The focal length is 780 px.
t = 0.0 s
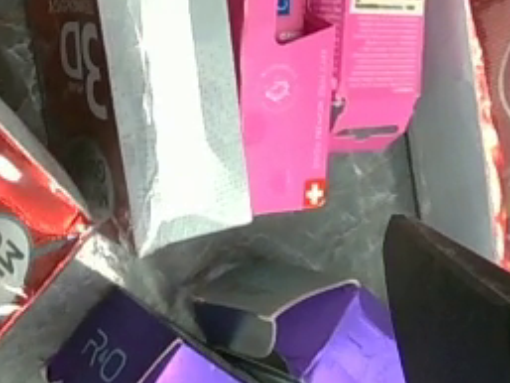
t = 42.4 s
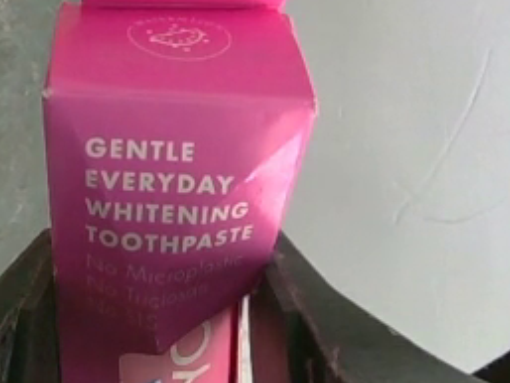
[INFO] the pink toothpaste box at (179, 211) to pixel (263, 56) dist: 2.5 cm
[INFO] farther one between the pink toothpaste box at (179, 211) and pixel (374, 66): pixel (374, 66)
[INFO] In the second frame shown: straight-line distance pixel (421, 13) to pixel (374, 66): 6.7 cm
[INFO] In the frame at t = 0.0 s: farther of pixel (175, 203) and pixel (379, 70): pixel (379, 70)
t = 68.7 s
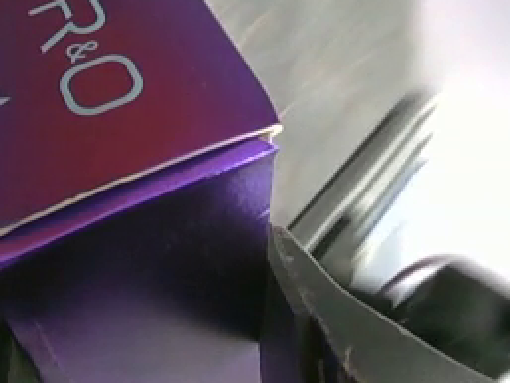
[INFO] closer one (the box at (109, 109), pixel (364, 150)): the box at (109, 109)
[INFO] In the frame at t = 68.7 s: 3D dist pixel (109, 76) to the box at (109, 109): 0.6 cm
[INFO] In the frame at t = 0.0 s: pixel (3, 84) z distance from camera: 23.5 cm
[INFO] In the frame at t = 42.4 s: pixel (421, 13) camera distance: 74.4 cm
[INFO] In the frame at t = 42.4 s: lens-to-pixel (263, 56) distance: 11.3 cm
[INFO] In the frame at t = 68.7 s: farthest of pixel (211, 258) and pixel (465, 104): pixel (465, 104)
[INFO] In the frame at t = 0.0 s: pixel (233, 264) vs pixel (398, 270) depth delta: 15.3 cm
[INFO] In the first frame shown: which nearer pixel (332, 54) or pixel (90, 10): pixel (90, 10)
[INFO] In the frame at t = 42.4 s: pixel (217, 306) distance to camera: 12.5 cm
